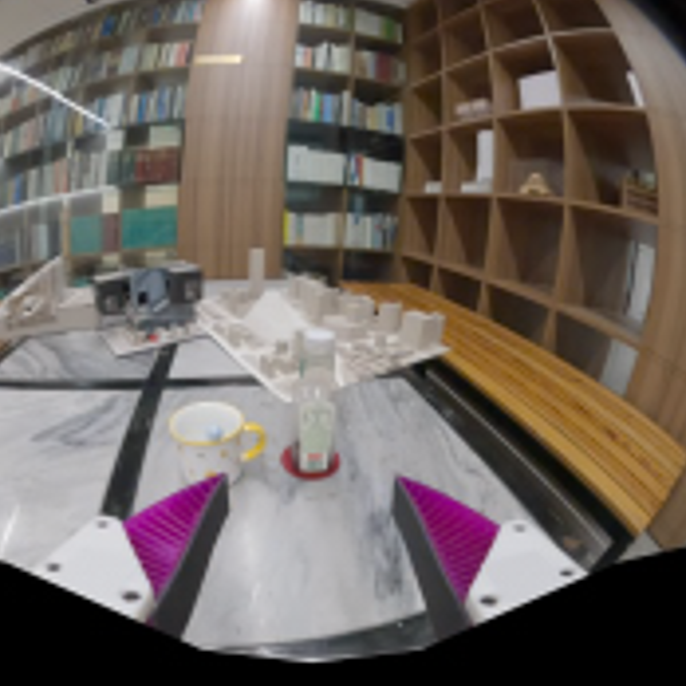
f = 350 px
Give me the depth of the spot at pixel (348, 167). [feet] 7.9
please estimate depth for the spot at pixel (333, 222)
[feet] 8.3
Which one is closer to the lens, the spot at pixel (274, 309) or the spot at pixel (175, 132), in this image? spot at pixel (274, 309)
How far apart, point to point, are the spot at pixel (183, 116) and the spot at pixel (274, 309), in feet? 6.5
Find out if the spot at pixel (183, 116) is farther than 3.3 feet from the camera Yep.
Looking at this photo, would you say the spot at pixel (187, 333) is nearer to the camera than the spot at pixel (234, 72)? Yep.
